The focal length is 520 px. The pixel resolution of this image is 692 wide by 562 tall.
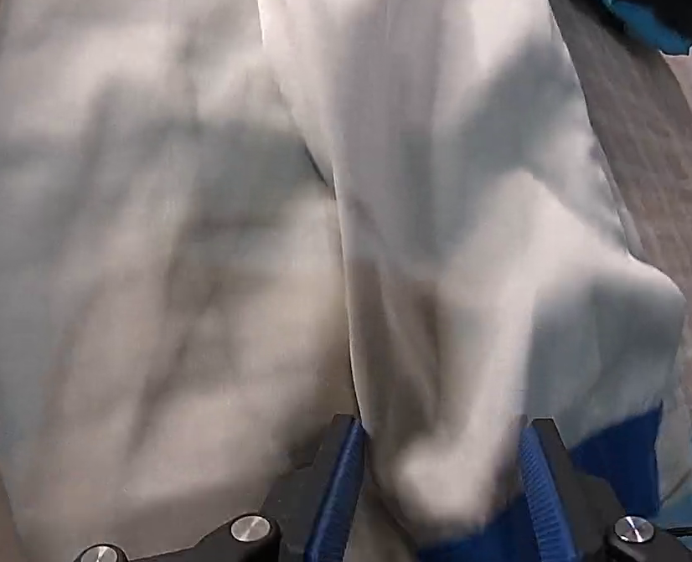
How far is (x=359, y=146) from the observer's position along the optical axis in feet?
0.52

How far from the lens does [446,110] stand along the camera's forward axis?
0.622 feet

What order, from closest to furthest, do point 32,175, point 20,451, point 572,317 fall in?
point 20,451 → point 32,175 → point 572,317

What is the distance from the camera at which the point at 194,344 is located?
12.8 centimetres

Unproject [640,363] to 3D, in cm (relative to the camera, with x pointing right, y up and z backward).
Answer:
(11.2, -3.1, -17.3)

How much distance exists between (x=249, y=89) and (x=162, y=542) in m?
0.14

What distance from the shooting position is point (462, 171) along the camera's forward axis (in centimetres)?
18.4

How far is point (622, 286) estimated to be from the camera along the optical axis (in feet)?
0.55

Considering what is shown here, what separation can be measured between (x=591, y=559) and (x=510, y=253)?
12.0 centimetres

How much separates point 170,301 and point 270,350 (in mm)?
30

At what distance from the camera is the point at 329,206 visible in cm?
16.3

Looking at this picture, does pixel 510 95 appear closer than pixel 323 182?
No

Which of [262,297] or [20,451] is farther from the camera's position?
[262,297]

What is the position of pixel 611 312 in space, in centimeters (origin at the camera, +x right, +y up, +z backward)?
(9.4, -1.1, -16.5)

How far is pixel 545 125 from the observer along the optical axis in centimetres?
20.7

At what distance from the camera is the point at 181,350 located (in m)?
0.13

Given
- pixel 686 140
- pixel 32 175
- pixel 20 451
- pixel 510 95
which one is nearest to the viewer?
pixel 20 451

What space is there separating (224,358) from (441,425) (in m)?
0.06

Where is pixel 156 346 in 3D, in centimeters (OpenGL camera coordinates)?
(-4.9, -1.6, -12.4)

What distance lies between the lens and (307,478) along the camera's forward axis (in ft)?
0.31

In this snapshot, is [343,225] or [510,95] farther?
[510,95]

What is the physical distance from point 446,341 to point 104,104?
13.0 cm

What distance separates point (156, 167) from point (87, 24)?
64 mm
